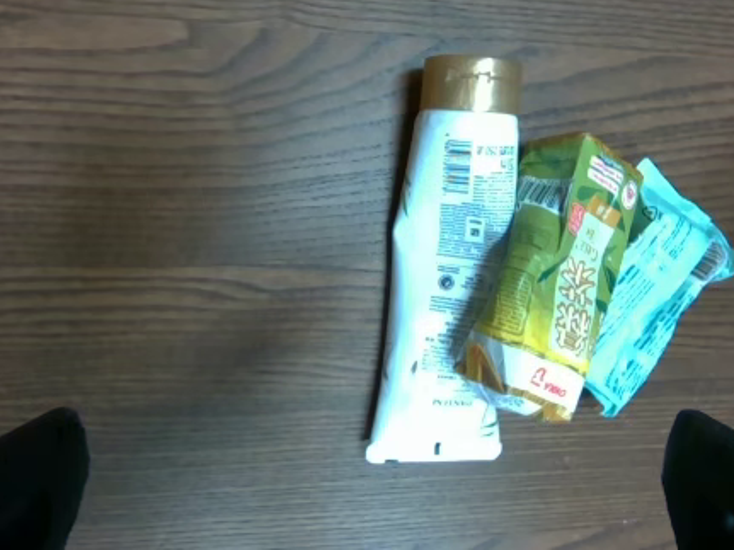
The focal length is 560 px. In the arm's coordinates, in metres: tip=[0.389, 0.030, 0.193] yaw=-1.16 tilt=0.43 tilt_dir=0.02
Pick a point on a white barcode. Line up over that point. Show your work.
White barcode: pixel (457, 148)
Spot straight below the gripper: (298, 288)
Error right in the picture ≈ 0.071 m
Error up in the picture ≈ 0.070 m
Picture right, in the arm's axes = (cos(yaw), sin(yaw)) = (cos(-1.16), sin(-1.16)) = (0.399, -0.917)
Picture up, in the arm's axes = (-sin(yaw), cos(yaw)) = (0.917, 0.399)
Move = error right · picture right + error up · picture up = 0.071 · (0.399, -0.917) + 0.070 · (0.917, 0.399) = (0.093, -0.037) m
New position = tip + move = (0.389, 0.030) + (0.093, -0.037) = (0.482, -0.007) m
Length of the move = √(0.093² + (-0.037)²) = 0.100 m
Already lined up (within 0.02 m)? 0.100 ≥ 0.02, so no
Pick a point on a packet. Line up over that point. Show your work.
Packet: pixel (578, 191)
Spot straight below the gripper: (298, 288)
Error right in the picture ≈ 0.125 m
Error up in the picture ≈ 0.050 m
Picture right, in the arm's axes = (cos(yaw), sin(yaw)) = (cos(-1.16), sin(-1.16)) = (0.399, -0.917)
Picture up, in the arm's axes = (-sin(yaw), cos(yaw)) = (0.917, 0.399)
Move = error right · picture right + error up · picture up = 0.125 · (0.399, -0.917) + 0.050 · (0.917, 0.399) = (0.096, -0.095) m
New position = tip + move = (0.389, 0.030) + (0.096, -0.095) = (0.485, -0.065) m
Length of the move = √(0.096² + (-0.095)²) = 0.135 m
Already lined up (within 0.02 m)? 0.135 ≥ 0.02, so no
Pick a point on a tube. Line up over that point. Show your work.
Tube: pixel (435, 424)
Spot straight below the gripper: (298, 288)
Error right in the picture ≈ 0.068 m
Error up in the picture ≈ -0.069 m
Picture right, in the arm's axes = (cos(yaw), sin(yaw)) = (cos(-1.16), sin(-1.16)) = (0.399, -0.917)
Picture up, in the arm's axes = (-sin(yaw), cos(yaw)) = (0.917, 0.399)
Move = error right · picture right + error up · picture up = 0.068 · (0.399, -0.917) + (-0.069) · (0.917, 0.399) = (-0.036, -0.090) m
New position = tip + move = (0.389, 0.030) + (-0.036, -0.090) = (0.353, -0.060) m
Length of the move = √((-0.036)² + (-0.090)²) = 0.097 m
Already lined up (within 0.02 m)? 0.097 ≥ 0.02, so no
